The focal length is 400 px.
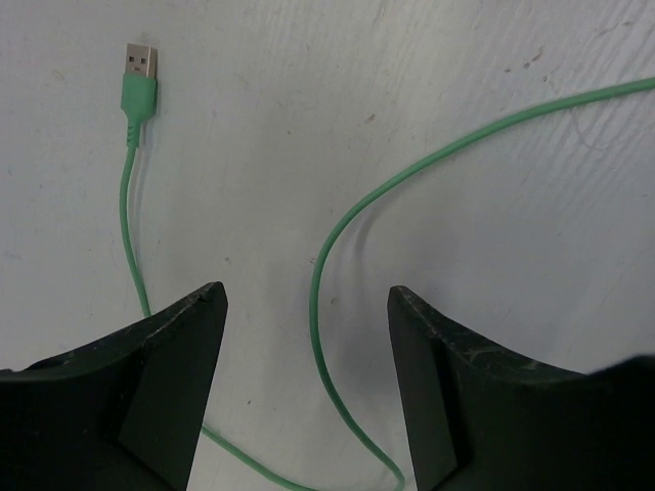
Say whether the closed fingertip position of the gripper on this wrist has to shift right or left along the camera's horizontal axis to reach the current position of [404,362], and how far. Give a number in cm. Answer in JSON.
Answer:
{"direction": "right", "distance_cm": 3.1}

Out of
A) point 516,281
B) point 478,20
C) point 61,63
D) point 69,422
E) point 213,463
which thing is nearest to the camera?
point 69,422

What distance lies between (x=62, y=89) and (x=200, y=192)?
0.085 m

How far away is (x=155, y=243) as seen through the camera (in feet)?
0.678

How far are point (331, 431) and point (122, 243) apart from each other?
150 millimetres

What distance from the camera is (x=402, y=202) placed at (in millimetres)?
161

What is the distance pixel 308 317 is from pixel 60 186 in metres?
0.151

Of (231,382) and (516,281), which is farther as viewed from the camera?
(231,382)

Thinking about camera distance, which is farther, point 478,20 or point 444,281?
point 444,281

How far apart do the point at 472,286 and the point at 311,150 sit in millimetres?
86

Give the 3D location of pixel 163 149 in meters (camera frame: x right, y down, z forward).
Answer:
(-0.073, -0.047, 0.187)

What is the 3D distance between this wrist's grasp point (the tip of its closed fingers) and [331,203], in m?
0.043

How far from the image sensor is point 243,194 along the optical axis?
182 mm

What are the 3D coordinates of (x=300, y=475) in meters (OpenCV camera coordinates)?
(-0.011, 0.131, 0.231)

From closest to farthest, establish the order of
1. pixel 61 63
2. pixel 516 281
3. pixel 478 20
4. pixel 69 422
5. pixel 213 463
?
pixel 69 422 < pixel 478 20 < pixel 516 281 < pixel 61 63 < pixel 213 463

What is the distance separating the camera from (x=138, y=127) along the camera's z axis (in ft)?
0.599

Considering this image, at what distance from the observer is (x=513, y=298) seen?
16.0 cm

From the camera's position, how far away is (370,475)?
0.702ft

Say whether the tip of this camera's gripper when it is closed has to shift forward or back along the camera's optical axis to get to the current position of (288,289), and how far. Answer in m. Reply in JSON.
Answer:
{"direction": "forward", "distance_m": 0.042}

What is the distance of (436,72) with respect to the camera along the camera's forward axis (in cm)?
14.2

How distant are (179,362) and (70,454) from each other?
42 millimetres

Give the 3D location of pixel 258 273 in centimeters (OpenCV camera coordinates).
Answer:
(-2.9, 1.2, 19.3)

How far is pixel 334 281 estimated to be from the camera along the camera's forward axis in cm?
18.2

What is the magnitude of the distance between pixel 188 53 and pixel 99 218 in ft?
0.332

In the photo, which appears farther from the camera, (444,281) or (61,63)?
(61,63)

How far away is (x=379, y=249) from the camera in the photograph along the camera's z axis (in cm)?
17.0

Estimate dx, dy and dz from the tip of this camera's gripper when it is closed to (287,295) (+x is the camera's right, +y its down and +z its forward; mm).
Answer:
(-10, 5, 43)
